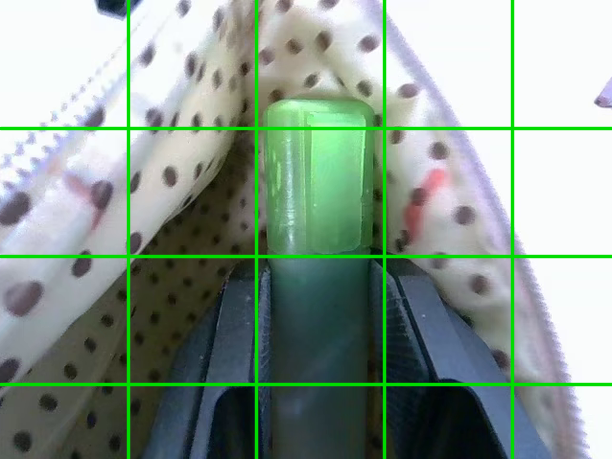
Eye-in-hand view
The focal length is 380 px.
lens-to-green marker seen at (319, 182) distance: 0.08 metres
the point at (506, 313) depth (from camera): 0.07 metres
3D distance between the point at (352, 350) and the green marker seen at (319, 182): 0.04 metres
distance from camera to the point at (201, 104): 0.09 metres
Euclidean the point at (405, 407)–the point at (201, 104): 0.08 metres
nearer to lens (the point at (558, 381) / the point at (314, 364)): The point at (558, 381)
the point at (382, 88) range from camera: 0.08 metres
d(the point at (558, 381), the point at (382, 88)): 0.07 metres
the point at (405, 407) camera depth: 0.07 metres
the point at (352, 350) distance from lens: 0.09 metres
